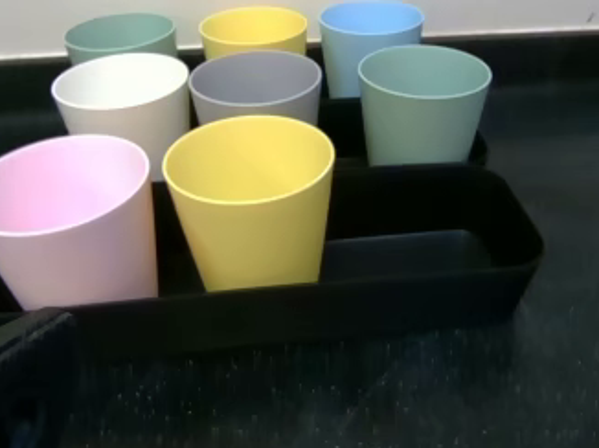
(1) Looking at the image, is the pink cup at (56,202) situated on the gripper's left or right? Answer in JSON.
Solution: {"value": "left"}
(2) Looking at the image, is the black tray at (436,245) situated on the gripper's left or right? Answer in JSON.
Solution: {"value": "right"}
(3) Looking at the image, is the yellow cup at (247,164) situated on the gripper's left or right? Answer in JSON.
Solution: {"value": "left"}
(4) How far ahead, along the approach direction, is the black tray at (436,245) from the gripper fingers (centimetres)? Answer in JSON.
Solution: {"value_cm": 21.9}
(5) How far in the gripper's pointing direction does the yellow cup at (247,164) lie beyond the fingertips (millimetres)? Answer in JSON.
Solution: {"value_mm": 192}
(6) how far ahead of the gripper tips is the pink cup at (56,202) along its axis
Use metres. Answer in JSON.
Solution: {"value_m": 0.159}
